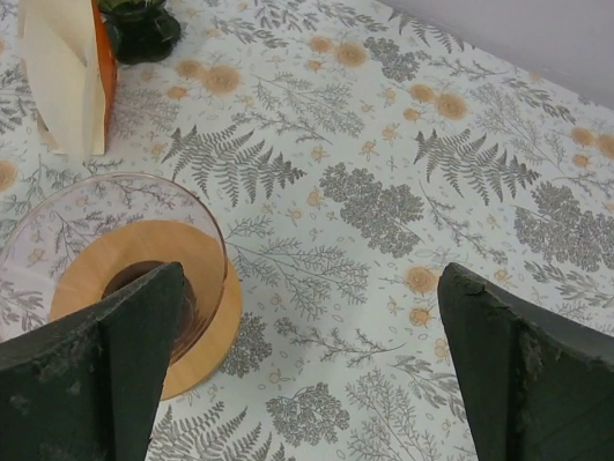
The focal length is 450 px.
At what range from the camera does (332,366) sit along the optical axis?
429 mm

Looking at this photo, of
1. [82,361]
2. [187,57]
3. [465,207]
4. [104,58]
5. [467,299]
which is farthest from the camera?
[187,57]

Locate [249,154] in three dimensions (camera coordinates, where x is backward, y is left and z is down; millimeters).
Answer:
(-512, 65, -86)

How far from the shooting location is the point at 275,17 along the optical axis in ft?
1.969

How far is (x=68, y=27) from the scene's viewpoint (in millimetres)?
477

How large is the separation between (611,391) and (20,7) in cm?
52.5

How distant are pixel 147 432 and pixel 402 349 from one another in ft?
1.161

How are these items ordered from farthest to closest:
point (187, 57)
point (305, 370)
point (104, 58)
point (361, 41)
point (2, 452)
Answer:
point (361, 41) > point (187, 57) > point (104, 58) > point (305, 370) > point (2, 452)

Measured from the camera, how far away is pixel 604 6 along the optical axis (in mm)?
511

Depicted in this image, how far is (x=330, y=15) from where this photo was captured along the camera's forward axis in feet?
2.008

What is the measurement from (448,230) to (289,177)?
18.5 centimetres

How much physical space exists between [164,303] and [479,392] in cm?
9.0

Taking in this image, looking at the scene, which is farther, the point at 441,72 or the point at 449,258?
the point at 441,72

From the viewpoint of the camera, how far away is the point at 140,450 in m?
0.116

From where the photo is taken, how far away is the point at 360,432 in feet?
1.341

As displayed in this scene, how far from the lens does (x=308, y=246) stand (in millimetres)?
475

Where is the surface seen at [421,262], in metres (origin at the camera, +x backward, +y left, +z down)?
(-0.479, -0.122, 0.034)

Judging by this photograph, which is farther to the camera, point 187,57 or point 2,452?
point 187,57

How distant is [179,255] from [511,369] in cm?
25.0

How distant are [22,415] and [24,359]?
10 millimetres

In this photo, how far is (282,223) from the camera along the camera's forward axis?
1.584 feet

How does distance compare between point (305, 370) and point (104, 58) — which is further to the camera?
point (104, 58)

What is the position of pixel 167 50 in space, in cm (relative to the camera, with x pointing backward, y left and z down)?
(-54.6, 16.9, -21.9)
